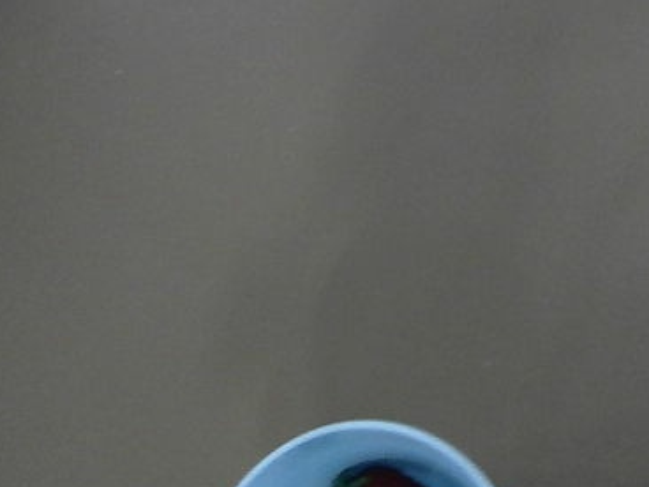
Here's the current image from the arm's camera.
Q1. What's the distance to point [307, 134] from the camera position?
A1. The depth is 31.6 cm.

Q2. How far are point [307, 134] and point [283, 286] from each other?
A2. Just about 6.0 cm.

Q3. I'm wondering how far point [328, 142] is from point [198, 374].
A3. It comes to 9.8 cm.

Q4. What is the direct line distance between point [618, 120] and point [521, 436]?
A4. Looks like 11.8 cm.

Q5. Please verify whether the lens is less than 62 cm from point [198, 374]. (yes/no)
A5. yes

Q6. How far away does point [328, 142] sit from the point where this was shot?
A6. Looks like 31.4 cm.

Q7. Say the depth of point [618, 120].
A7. Its depth is about 28.6 cm.

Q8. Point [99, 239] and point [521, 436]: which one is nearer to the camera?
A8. Point [521, 436].

